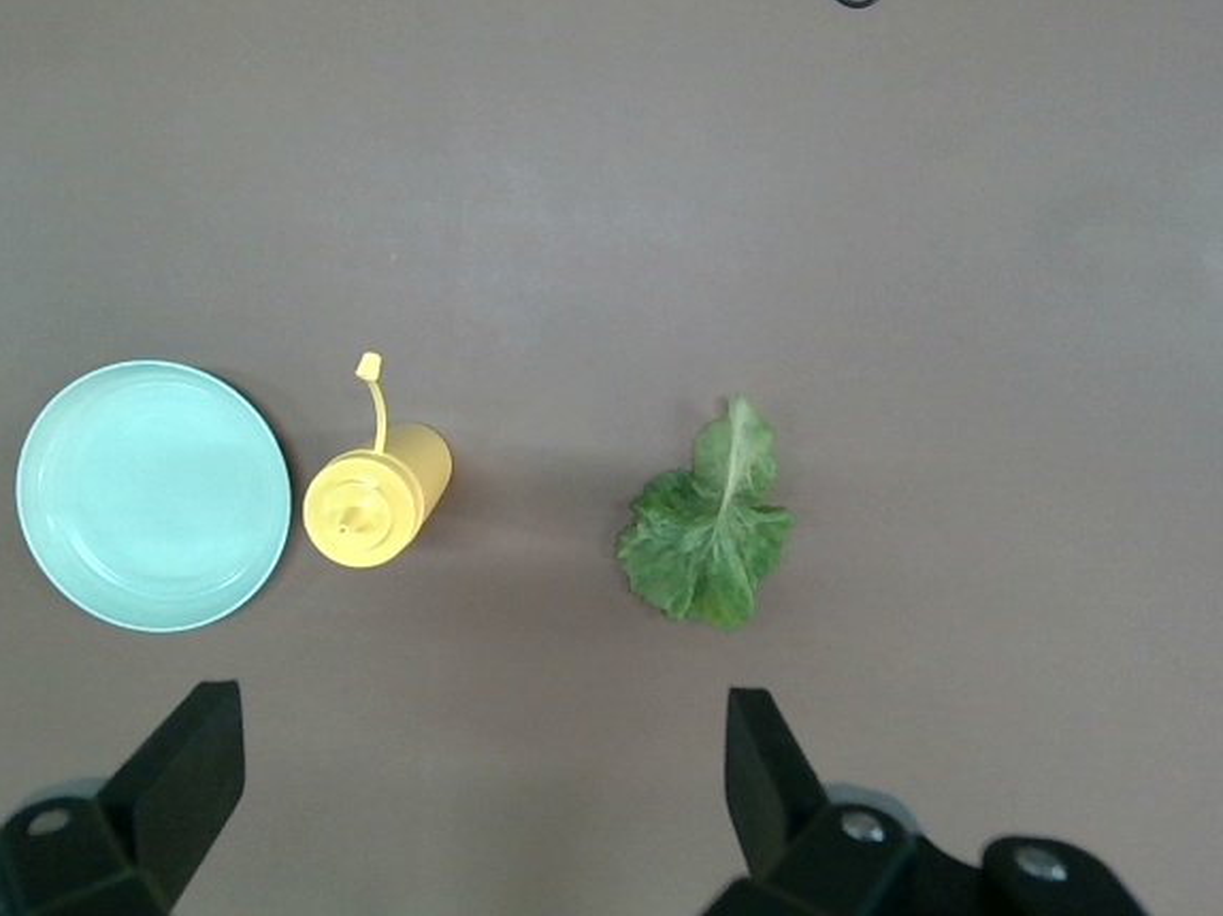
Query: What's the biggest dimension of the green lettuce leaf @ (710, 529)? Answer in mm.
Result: 159 mm
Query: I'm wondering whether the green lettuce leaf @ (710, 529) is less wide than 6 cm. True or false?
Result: False
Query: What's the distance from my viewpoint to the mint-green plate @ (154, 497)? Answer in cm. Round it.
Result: 61 cm
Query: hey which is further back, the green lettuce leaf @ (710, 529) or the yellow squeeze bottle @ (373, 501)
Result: The green lettuce leaf
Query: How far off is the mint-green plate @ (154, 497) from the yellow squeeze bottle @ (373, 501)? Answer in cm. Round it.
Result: 26 cm
